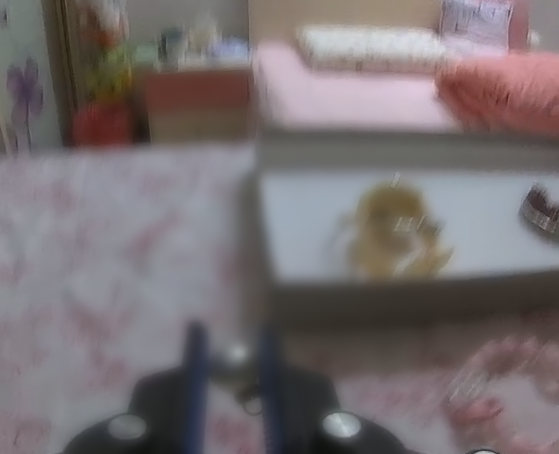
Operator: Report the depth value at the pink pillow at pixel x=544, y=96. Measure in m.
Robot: 1.114 m
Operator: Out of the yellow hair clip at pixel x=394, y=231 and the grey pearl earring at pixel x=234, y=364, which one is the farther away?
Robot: the yellow hair clip
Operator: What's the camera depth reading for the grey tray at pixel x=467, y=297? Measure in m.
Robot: 0.241 m
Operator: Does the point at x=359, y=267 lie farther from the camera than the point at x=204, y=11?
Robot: no
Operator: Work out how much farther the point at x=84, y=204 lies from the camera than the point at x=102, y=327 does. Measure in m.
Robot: 0.109 m
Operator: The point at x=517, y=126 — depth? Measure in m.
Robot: 1.147 m
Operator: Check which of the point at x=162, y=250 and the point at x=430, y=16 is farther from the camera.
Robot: the point at x=430, y=16
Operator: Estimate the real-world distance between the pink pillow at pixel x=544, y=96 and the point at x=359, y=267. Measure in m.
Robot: 1.131 m
